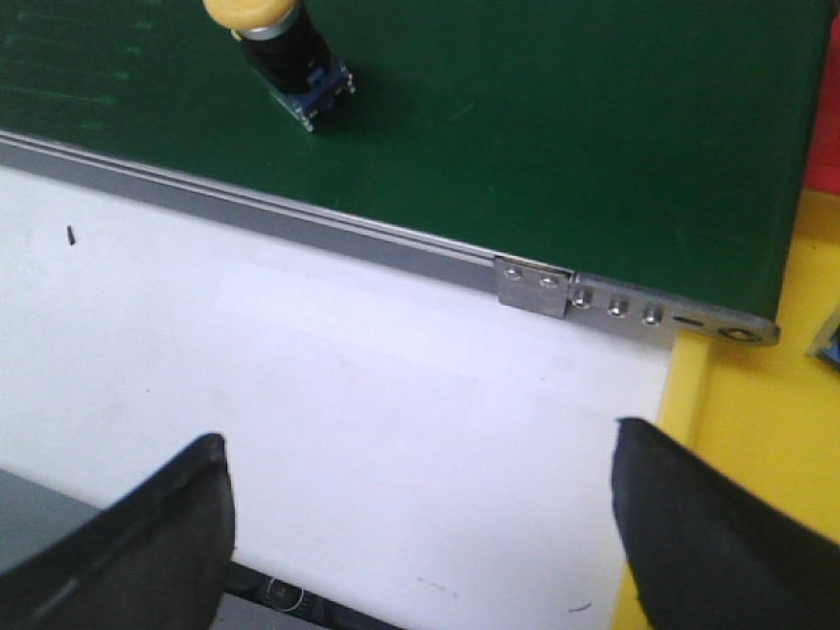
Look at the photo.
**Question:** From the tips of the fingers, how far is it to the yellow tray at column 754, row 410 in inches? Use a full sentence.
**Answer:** Measured at the fingertips, my distance to the yellow tray is 9.5 in.

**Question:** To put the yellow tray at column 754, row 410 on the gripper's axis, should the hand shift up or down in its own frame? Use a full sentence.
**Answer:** For pointing at the yellow tray at column 754, row 410, the required vertical shift in gripper coordinates is down.

